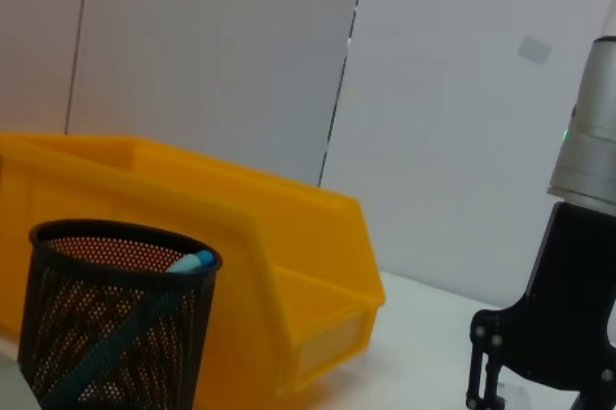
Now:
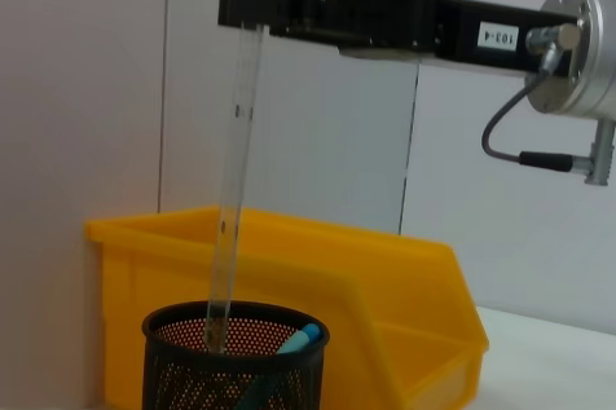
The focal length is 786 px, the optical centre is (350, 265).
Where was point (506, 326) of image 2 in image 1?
[409, 292]
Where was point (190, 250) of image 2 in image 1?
[93, 171]
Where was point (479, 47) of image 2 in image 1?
moved
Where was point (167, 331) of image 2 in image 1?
[57, 245]
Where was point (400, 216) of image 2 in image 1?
[319, 176]
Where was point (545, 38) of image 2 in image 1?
moved
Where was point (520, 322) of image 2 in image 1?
[424, 291]
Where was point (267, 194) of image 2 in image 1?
[183, 133]
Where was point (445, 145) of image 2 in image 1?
[370, 110]
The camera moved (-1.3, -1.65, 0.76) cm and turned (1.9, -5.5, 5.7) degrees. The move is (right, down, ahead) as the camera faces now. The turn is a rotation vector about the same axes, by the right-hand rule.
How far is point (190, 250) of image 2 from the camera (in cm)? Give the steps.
In image 1: (93, 171)
Lens distortion: small
With the camera's turn undone = (93, 171) rotated by (-1.9, 5.5, -5.7) degrees = (168, 221)
Parallax in y = 221 − 250 = -29 px
Pixels from centre = 221 − 265 = -44 px
Depth = (focal length × move down − pixels from centre × move ahead) ÷ parallax = (786 × (-1.65) − (-44) × 0.76) ÷ (-29) = (-1296.9 − (-33.44)) ÷ (-29) = -1263.46 ÷ (-29) = 43.6 cm
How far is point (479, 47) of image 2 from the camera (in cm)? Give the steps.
In image 1: it moved, so can't triangulate
Depth by eye ≈ 36.5 cm
